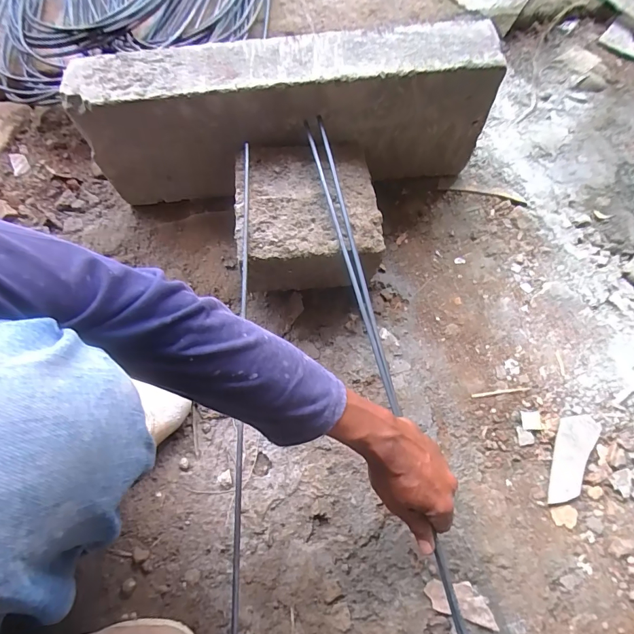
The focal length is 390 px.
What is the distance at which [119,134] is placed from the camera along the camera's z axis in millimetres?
531

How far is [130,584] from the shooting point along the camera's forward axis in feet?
1.553

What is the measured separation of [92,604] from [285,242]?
1.598ft

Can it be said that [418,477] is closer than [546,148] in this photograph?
Yes

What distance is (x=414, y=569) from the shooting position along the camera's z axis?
0.477 m

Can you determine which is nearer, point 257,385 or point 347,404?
point 257,385

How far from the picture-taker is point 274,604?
1.585 feet

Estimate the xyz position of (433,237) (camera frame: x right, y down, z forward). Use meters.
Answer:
(0.189, -0.130, 0.635)

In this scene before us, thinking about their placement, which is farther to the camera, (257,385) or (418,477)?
(418,477)

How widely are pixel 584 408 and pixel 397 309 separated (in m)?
0.287

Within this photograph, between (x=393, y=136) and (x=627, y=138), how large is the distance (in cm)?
47.6

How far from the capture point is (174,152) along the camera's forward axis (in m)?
0.553

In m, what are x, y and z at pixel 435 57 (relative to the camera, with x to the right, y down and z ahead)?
(0.152, -0.334, 0.497)

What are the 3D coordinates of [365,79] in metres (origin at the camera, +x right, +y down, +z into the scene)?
(0.063, -0.308, 0.498)

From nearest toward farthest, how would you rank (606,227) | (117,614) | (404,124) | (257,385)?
1. (257,385)
2. (117,614)
3. (404,124)
4. (606,227)

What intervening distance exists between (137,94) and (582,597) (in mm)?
836

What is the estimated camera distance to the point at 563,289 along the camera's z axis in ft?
1.954

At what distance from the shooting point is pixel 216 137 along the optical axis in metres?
0.546

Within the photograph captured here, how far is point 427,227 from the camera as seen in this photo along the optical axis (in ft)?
2.095

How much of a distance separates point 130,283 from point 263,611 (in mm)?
455

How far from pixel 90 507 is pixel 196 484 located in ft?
1.379

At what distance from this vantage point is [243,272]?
487 millimetres

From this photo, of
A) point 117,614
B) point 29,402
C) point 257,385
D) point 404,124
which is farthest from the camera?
point 404,124
